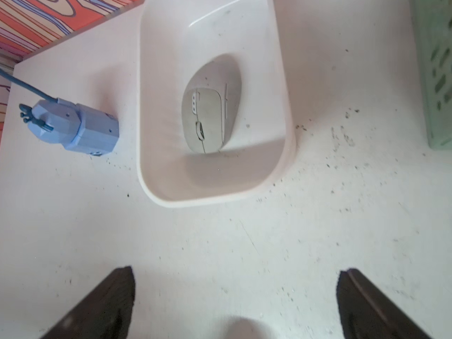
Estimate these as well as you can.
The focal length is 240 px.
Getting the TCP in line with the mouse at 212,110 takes 3.3 centimeters left and 0.9 centimeters up.
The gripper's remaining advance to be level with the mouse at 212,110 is 18.1 centimeters.
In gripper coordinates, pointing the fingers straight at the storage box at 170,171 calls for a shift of 8.4 centimeters left and 5.7 centimeters down.
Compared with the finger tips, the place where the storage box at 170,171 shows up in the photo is higher.
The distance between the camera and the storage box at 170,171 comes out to 27.4 centimeters.
